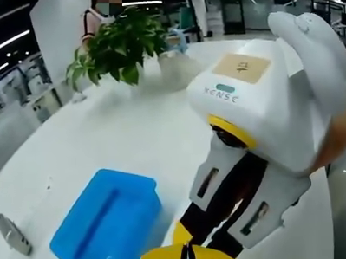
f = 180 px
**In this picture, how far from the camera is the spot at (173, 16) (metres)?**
4.586 metres

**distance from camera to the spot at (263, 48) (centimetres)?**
7.6 centimetres

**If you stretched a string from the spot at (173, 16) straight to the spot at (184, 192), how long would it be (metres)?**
5.479 metres

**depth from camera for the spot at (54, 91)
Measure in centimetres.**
275.4 centimetres

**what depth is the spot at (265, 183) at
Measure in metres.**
0.106 metres

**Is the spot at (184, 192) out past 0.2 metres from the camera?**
yes

